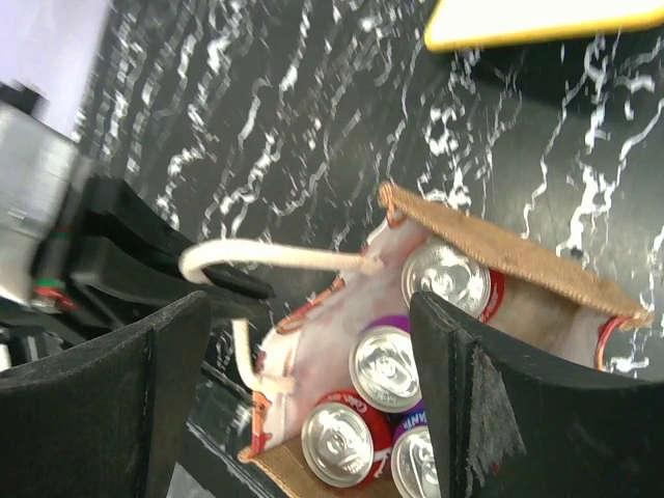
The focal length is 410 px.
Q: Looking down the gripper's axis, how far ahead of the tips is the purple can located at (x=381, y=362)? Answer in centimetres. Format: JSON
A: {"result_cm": 3.0}
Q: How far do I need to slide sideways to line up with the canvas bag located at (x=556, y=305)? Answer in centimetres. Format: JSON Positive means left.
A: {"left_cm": -18.3}
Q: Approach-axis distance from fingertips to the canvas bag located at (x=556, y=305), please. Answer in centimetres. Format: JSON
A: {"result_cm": 8.4}
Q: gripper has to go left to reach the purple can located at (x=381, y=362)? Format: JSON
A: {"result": false}
